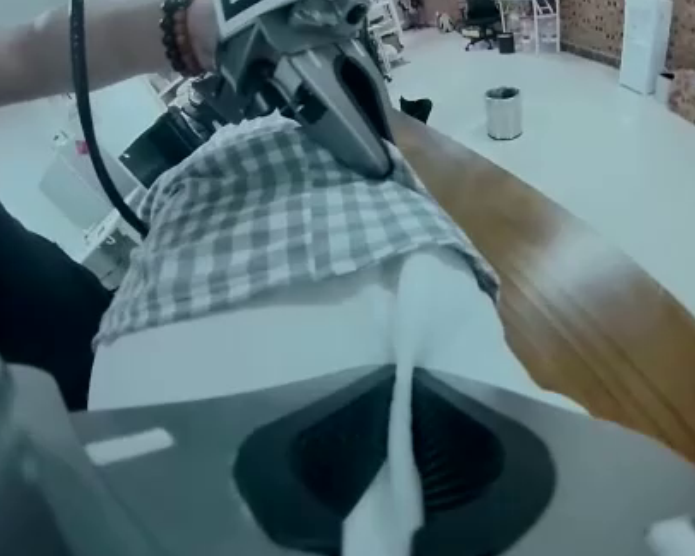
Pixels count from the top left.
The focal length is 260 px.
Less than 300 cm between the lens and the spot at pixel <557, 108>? Yes
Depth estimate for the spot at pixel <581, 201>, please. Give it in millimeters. Around 919 mm
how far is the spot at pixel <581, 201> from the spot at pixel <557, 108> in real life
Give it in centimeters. Around 109.3 cm
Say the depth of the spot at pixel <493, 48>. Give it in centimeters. Around 236.3 cm
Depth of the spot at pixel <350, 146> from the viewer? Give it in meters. Around 0.172 m
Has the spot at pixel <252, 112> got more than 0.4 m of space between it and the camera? No
